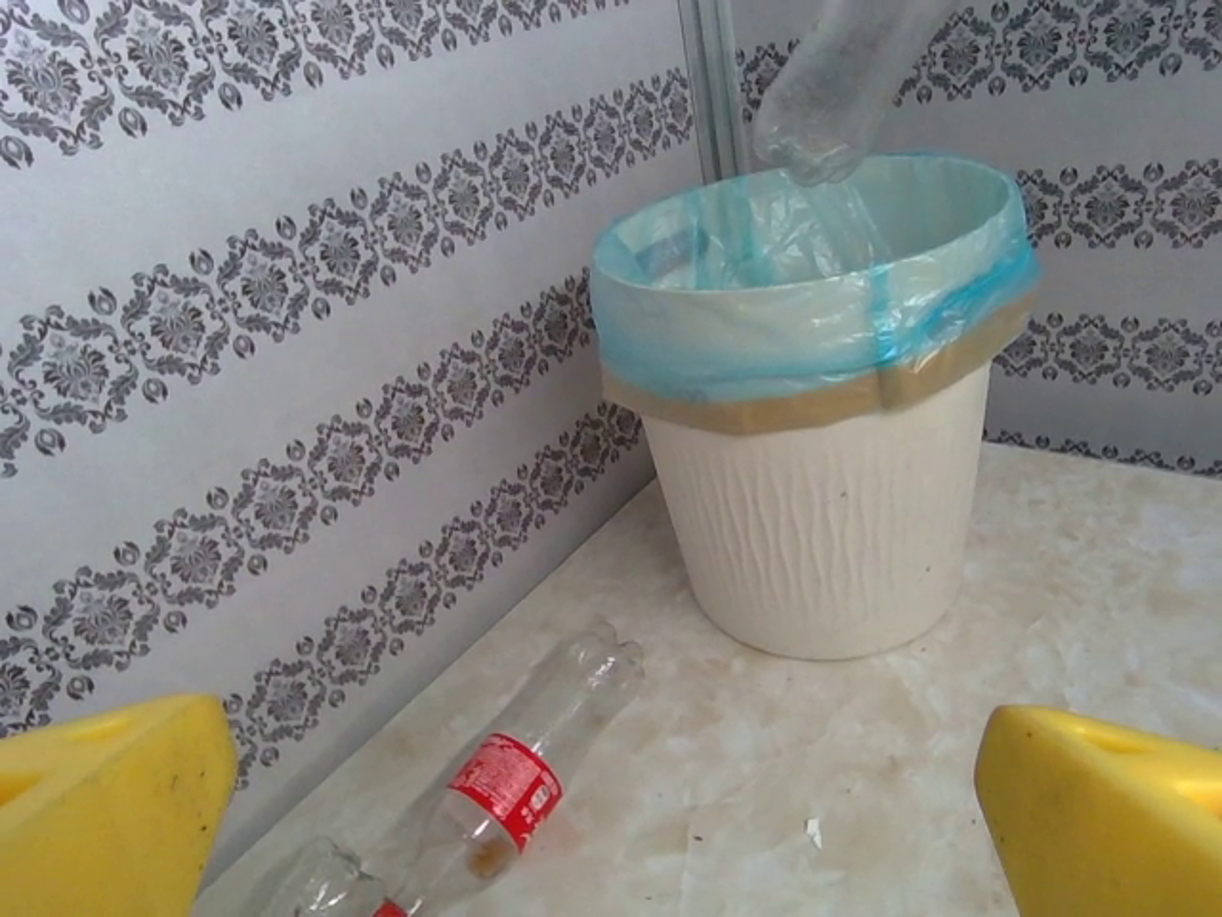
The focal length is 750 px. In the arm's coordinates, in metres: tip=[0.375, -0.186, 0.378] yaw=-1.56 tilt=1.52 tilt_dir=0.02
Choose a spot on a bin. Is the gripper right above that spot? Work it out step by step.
Bin: at (821, 516)
Spot straight below the gripper: below the image
Gap right in the image ≈ 0.095 m
Gap up in the image ≈ 0.326 m
Image right, in the arm's axes = (cos(yaw), sin(yaw)) = (cos(-1.56), sin(-1.56)) = (0.011, -1.000)
Image up, in the arm's axes = (-sin(yaw), cos(yaw)) = (1.000, 0.011)
Move = gap right × image right + gap up × image up = 0.095 × (0.011, -1.000) + 0.326 × (1.000, 0.011) = (0.327, -0.091) m
Target = tip + move = (0.375, -0.186) + (0.327, -0.091) = (0.702, -0.277) m
Length of the move = √(0.327² + (-0.091)²) = 0.339 m
Lined up (within 0.02 m)? 0.339 ≥ 0.02, so no
